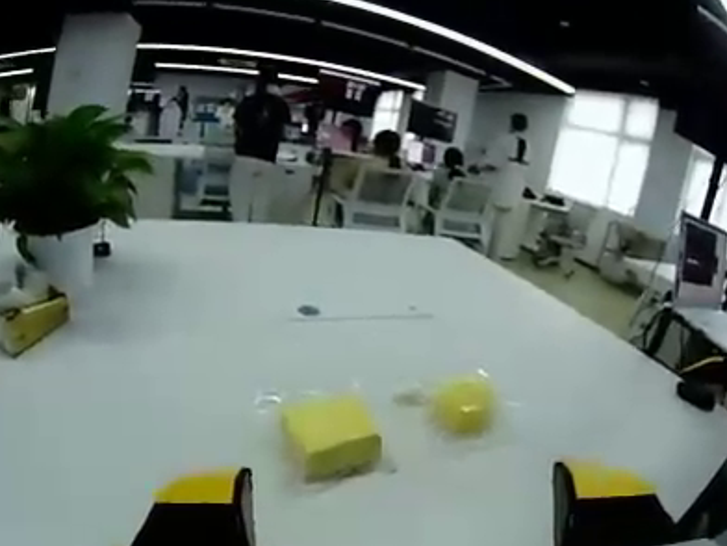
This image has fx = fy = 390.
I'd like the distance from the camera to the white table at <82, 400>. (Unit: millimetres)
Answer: Roughly 360 millimetres from the viewpoint.
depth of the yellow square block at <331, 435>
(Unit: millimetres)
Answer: The yellow square block at <331, 435> sits about 357 millimetres away.
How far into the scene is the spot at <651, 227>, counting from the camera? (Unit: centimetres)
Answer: Roughly 399.4 centimetres.
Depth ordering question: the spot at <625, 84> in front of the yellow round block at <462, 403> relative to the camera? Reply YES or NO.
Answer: NO.
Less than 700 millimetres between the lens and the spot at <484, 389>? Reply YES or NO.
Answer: YES.
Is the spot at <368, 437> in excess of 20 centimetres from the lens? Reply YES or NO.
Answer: YES.
